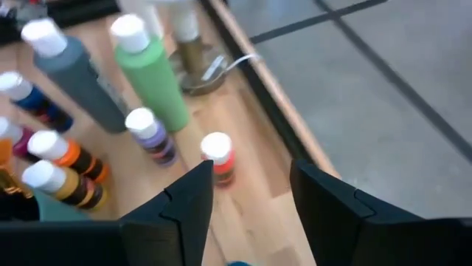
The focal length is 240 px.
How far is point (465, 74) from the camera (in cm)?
143.4
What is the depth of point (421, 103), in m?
1.345
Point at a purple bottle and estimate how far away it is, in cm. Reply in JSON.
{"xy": [144, 126], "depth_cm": 23.8}
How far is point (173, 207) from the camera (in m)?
0.064
